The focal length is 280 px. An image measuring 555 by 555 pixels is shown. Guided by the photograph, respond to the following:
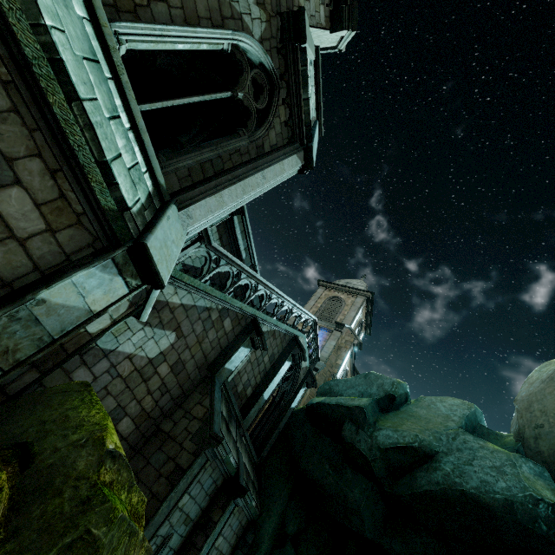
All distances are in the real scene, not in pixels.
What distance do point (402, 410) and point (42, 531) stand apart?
443 inches

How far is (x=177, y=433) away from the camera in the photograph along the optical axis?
6.92 metres

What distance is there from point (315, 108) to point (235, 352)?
39.1 ft

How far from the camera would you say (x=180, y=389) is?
7688mm

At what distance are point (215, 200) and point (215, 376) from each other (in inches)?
198

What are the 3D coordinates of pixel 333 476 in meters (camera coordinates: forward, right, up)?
(10.38, 2.09, -7.44)

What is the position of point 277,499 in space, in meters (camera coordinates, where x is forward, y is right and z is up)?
(11.33, -0.02, -9.08)

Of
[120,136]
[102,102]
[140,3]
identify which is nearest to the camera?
[102,102]

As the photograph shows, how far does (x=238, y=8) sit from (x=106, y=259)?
603 centimetres

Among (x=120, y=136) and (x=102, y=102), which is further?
(x=120, y=136)

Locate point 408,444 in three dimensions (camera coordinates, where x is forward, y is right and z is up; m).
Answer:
(9.09, 4.30, -5.47)

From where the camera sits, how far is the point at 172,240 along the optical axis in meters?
4.70

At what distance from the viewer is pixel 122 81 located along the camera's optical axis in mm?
4098

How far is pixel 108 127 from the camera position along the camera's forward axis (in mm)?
3668

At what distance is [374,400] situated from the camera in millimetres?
10797

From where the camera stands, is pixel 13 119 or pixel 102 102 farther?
pixel 102 102

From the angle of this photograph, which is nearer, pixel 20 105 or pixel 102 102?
pixel 20 105

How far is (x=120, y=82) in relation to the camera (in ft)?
13.4

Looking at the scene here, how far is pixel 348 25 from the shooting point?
8.85 m

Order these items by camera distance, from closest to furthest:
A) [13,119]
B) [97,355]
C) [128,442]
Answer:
[13,119], [97,355], [128,442]

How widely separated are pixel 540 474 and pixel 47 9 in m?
13.0

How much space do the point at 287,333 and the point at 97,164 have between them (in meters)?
10.3

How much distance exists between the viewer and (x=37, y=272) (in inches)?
131
